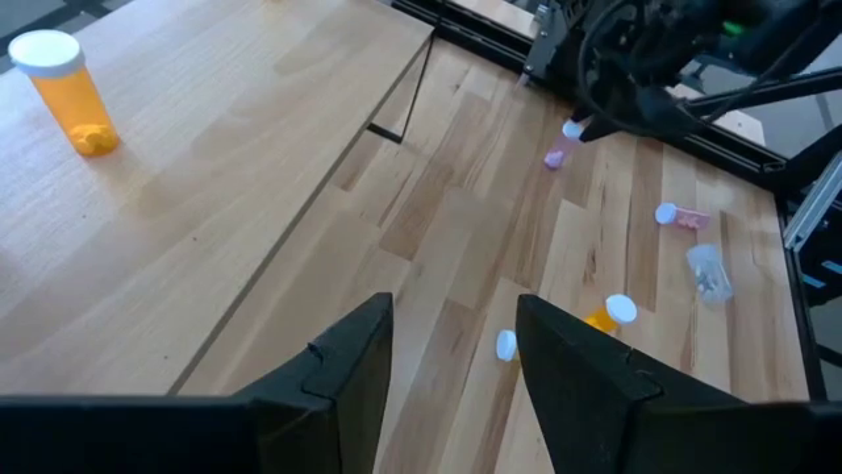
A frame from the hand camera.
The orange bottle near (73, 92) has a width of 27 millimetres.
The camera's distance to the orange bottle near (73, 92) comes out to 206 millimetres.
